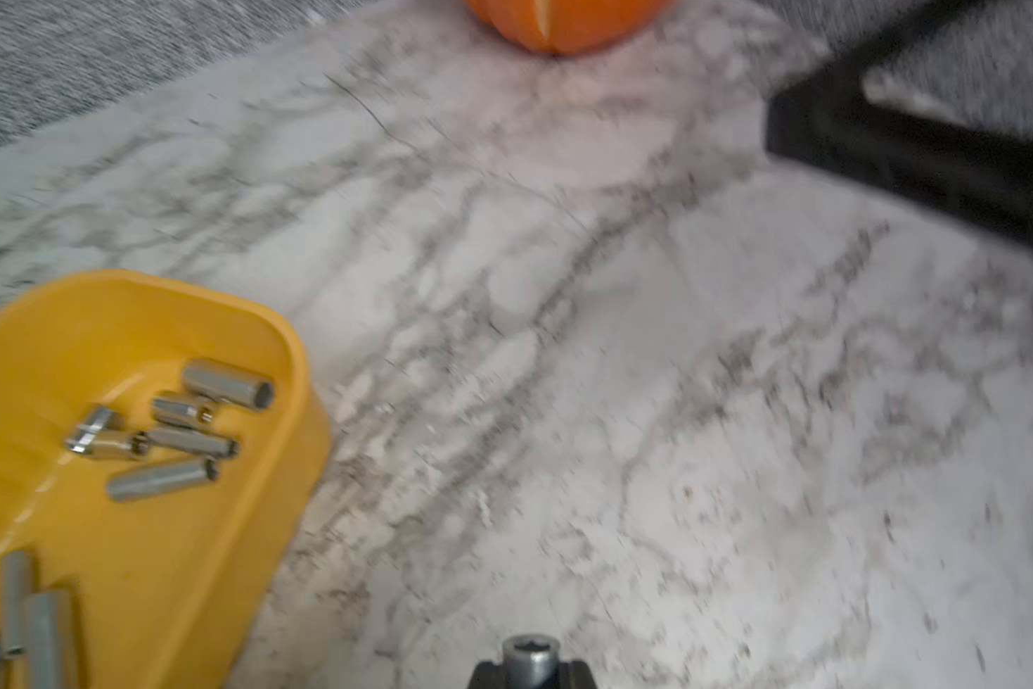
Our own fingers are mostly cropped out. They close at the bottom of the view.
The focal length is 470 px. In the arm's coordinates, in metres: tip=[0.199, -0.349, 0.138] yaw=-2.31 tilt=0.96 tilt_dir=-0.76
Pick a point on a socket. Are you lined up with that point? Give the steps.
Socket: at (530, 655)
Where the gripper would land if it went straight down: (514, 681)
Gap right in the image ≈ 0.001 m
Gap up in the image ≈ 0.003 m
Image right, in the arm's axes = (cos(yaw), sin(yaw)) = (cos(-2.31), sin(-2.31)) = (-0.674, -0.739)
Image up, in the arm's axes = (-sin(yaw), cos(yaw)) = (0.739, -0.674)
Move = gap right * image right + gap up * image up = 0.001 * (-0.674, -0.739) + 0.003 * (0.739, -0.674) = (0.002, -0.003) m
Target = tip + move = (0.199, -0.349) + (0.002, -0.003) = (0.201, -0.352) m
Length of the move = sqrt(0.002^2 + (-0.003)^2) = 0.004 m
Lined up (within 0.02 m)? 0.004 < 0.02, so yes
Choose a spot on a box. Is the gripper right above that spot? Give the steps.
Box: at (88, 337)
Where the gripper would land if it went straight down: (514, 681)
Gap right in the image ≈ -0.220 m
Gap up in the image ≈ 0.146 m
Image right, in the arm's axes = (cos(yaw), sin(yaw)) = (cos(-2.31), sin(-2.31)) = (-0.674, -0.739)
Image up, in the arm's axes = (-sin(yaw), cos(yaw)) = (0.739, -0.674)
Move = gap right * image right + gap up * image up = -0.220 * (-0.674, -0.739) + 0.146 * (0.739, -0.674) = (0.256, 0.064) m
Target = tip + move = (0.199, -0.349) + (0.256, 0.064) = (0.455, -0.285) m
Length of the move = sqrt(0.256^2 + 0.064^2) = 0.264 m
Lined up (within 0.02 m)? 0.264 >= 0.02, so no
